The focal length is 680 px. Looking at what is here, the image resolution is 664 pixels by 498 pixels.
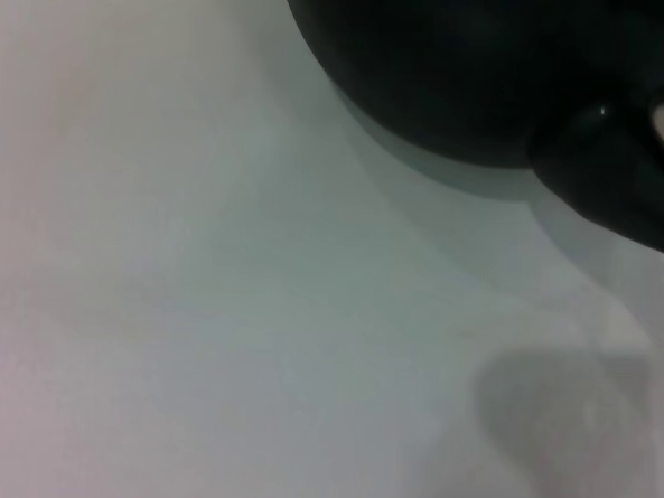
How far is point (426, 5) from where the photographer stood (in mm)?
148

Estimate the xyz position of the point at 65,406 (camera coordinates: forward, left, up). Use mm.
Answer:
(180, 70, -41)

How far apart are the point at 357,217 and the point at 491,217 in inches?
1.60

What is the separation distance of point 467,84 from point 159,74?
0.308 ft

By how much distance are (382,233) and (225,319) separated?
52mm

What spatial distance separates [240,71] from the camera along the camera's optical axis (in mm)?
203

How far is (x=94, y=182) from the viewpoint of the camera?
0.633 feet

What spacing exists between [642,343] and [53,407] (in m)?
0.167

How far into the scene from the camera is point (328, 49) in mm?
175

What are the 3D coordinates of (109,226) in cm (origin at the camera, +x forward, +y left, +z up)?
(19.1, 6.2, 0.6)

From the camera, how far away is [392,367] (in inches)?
7.56

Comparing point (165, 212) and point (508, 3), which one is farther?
point (165, 212)

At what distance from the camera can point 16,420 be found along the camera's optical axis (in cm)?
17.8

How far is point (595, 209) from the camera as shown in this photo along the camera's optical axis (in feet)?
0.500

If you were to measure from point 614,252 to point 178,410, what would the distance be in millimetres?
136

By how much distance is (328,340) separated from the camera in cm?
19.2

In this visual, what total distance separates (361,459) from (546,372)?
60 millimetres

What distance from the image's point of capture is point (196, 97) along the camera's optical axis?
7.89 inches

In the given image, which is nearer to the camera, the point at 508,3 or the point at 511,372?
the point at 508,3

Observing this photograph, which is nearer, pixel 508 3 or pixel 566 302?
pixel 508 3

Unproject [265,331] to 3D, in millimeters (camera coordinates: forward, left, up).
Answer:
(190, 19, -23)
